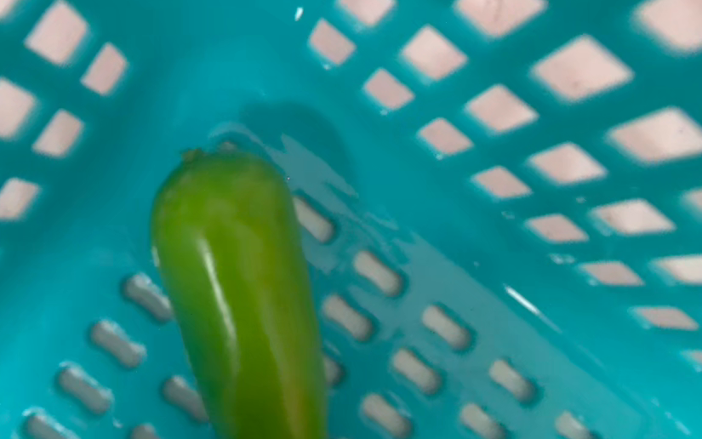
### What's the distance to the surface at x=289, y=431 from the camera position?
3.0 in

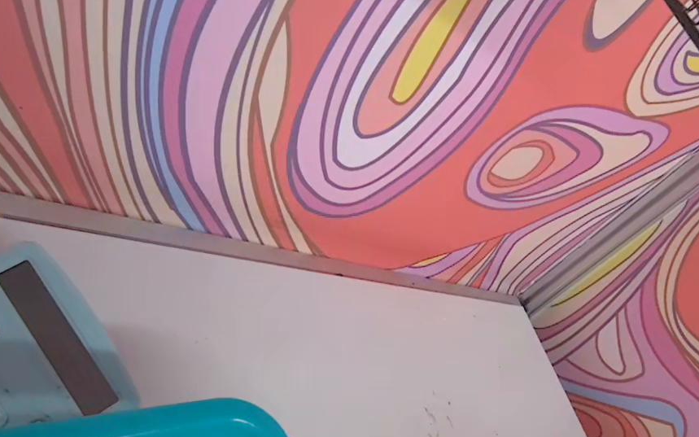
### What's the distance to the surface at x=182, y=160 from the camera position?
18.8 in

